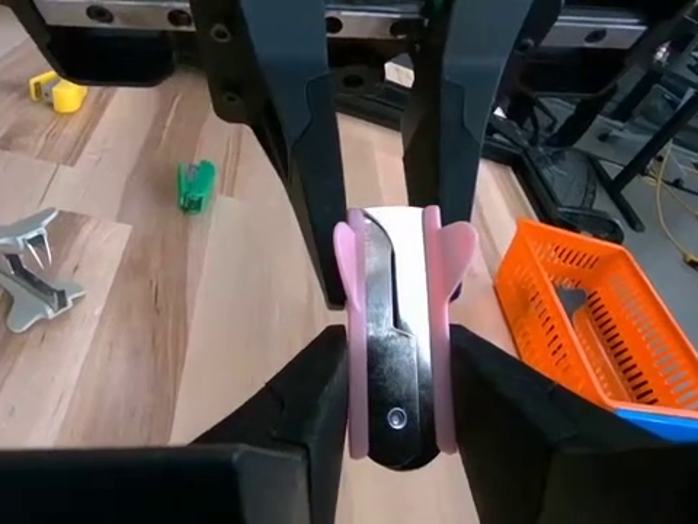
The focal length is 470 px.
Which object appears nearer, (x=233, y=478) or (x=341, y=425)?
(x=233, y=478)

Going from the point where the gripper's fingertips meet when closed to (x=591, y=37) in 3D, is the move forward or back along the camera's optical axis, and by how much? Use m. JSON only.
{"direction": "forward", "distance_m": 0.031}

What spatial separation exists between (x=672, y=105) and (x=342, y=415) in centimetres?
430.3

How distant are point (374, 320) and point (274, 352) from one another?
6.78 inches

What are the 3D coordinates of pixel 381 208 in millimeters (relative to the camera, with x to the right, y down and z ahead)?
(7, -12, 105)

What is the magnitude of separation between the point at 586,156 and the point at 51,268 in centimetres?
363.0

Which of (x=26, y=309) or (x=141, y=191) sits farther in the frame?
(x=141, y=191)

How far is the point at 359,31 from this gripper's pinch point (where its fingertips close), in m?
0.09

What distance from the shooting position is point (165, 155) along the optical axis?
339 mm

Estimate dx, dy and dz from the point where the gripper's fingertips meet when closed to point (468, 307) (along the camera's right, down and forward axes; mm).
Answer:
(77, 15, 238)

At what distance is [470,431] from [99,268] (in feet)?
0.77

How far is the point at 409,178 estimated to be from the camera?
5.60 inches

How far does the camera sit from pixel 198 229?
0.991 ft

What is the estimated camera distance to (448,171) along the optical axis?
4.33 inches

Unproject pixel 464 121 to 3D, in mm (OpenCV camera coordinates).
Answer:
(28, -34, 112)

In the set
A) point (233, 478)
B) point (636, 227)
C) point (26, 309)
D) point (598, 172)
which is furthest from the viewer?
point (598, 172)

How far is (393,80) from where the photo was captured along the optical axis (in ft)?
1.84

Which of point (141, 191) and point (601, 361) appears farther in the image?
point (601, 361)

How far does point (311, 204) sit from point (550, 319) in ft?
0.80

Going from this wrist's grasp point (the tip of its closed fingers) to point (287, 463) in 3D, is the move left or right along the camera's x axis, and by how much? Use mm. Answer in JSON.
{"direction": "left", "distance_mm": 19}

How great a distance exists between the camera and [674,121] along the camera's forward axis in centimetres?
262.4

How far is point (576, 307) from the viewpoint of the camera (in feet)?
1.26

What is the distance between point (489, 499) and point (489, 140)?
0.51 metres

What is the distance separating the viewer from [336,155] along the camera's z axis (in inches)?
4.22

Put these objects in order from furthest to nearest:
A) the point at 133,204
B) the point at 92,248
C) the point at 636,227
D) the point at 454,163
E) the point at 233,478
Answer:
the point at 636,227 > the point at 133,204 > the point at 92,248 > the point at 454,163 > the point at 233,478

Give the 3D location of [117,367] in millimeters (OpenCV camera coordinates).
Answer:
(-110, 50, 224)

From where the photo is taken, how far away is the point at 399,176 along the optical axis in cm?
43.8
